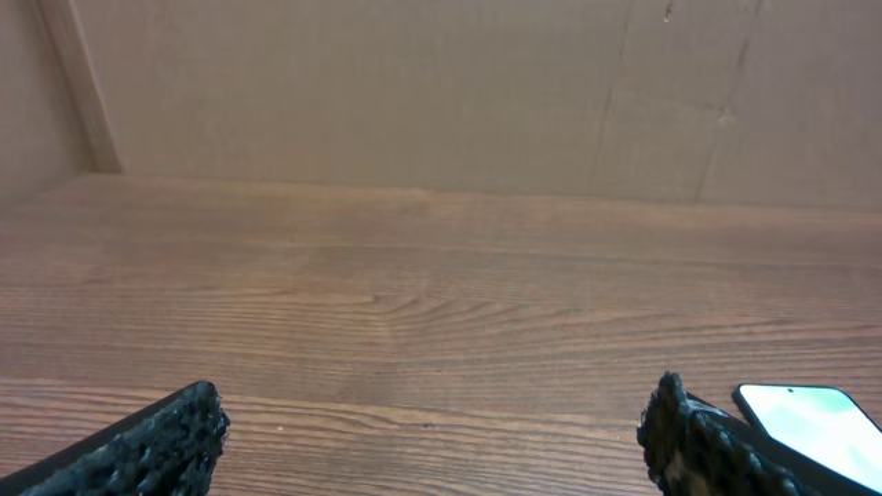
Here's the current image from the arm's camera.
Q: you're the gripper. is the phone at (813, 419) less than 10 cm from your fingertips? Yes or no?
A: No.
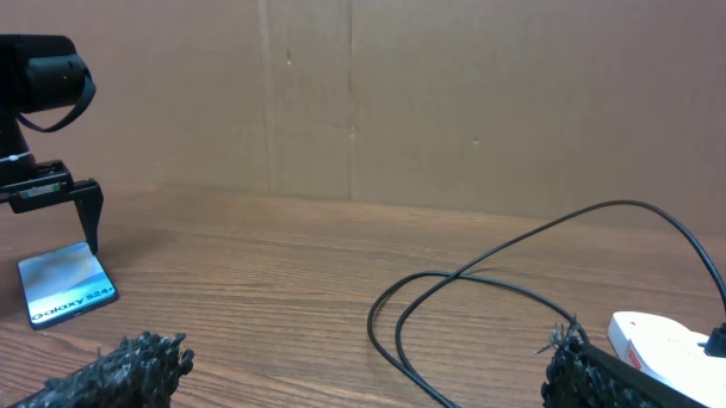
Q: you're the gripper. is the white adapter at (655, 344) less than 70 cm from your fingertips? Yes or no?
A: Yes.
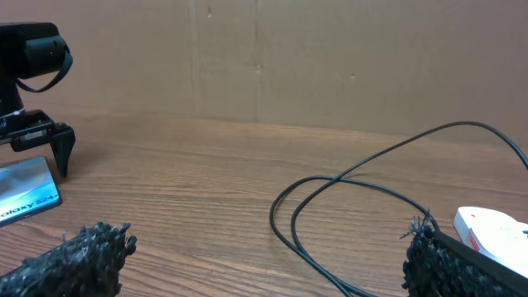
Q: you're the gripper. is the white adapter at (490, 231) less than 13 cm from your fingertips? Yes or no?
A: No.
